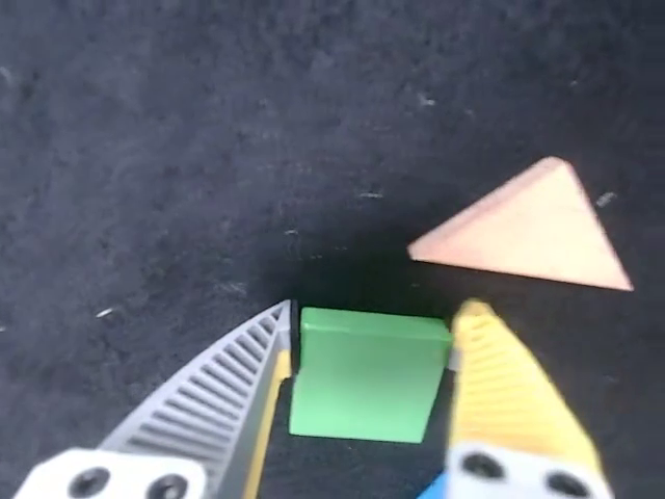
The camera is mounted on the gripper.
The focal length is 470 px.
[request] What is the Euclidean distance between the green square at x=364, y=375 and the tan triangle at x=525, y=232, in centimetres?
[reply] 4.7
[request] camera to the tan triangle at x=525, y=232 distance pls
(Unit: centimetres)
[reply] 10.2
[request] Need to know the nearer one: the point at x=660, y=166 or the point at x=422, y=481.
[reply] point at x=660, y=166
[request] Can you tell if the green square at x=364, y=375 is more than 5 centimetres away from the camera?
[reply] Yes.
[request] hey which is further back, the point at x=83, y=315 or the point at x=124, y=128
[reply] point at x=83, y=315
